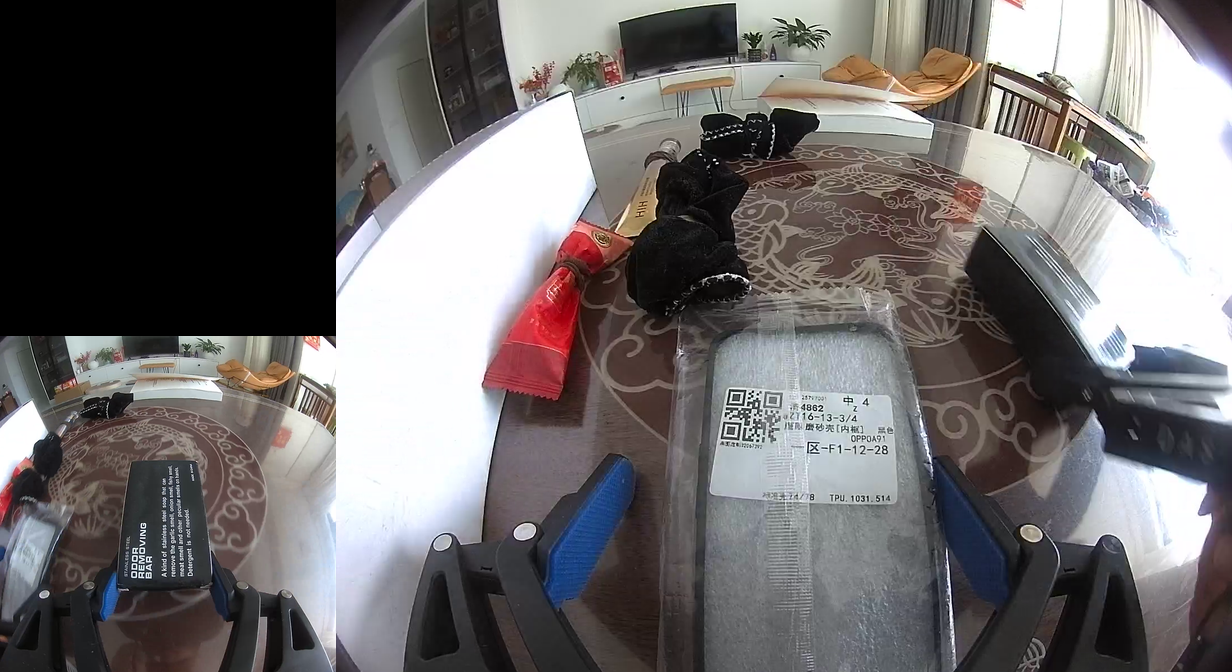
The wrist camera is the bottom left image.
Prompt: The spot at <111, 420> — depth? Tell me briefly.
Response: The distance between the lens and the spot at <111, 420> is 248 mm.

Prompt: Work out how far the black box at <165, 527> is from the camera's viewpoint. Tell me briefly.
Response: From where the picture was taken, the black box at <165, 527> is about 101 mm away.

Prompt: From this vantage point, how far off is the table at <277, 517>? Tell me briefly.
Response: The table at <277, 517> is at a depth of 140 mm.

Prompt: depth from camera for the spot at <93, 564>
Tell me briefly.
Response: From the lens, the spot at <93, 564> is about 121 mm away.

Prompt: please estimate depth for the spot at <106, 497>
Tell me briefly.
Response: The depth of the spot at <106, 497> is 157 mm.

